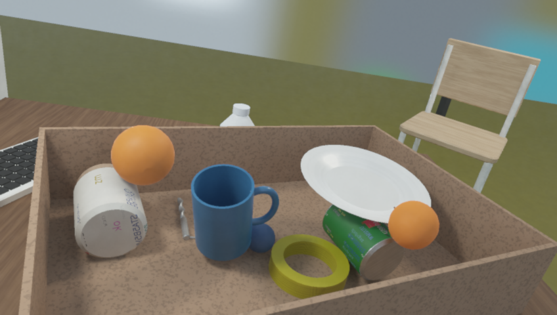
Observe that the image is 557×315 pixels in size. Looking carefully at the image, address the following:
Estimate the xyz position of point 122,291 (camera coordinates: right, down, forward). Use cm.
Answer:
(-18.5, 16.0, 48.5)

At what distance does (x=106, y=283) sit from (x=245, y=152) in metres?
0.325

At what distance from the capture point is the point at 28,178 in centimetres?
63.7

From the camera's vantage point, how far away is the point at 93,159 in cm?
62.0

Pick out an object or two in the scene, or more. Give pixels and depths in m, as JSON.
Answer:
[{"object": "plate", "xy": [360, 181], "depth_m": 0.655}, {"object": "ball", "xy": [262, 238], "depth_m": 0.570}, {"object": "mug", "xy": [229, 222], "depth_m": 0.490}]

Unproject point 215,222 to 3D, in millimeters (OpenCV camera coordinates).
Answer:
(-76, 78, 488)

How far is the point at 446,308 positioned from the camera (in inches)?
18.61

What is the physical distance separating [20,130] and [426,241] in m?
0.777

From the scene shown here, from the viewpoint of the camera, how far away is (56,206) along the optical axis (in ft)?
1.998

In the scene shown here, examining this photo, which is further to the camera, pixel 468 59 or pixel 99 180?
pixel 468 59

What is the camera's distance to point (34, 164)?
68.3 cm

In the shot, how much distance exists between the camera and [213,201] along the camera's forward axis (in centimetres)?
56.5

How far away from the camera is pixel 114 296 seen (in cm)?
47.6

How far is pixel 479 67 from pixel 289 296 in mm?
1881

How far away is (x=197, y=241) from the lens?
1.772ft

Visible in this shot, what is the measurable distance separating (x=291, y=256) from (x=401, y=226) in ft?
0.571

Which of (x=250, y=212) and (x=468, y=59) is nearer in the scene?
(x=250, y=212)

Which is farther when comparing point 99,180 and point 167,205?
point 167,205
